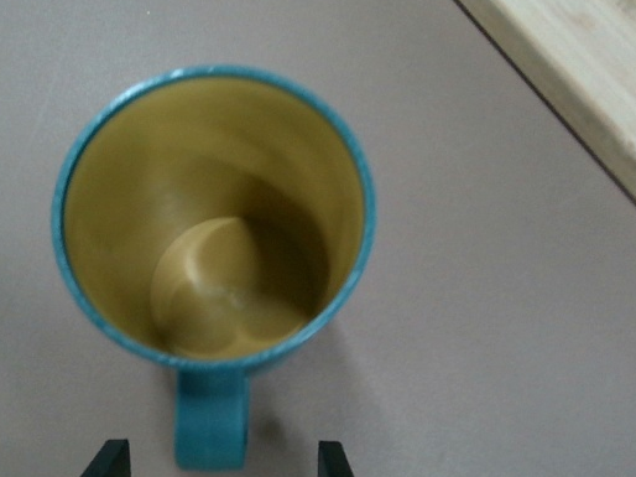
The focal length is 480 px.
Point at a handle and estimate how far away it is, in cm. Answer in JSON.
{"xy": [212, 416], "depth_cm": 11.9}
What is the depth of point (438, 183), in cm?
22.8
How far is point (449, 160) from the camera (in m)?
0.231
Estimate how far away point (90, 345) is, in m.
0.211
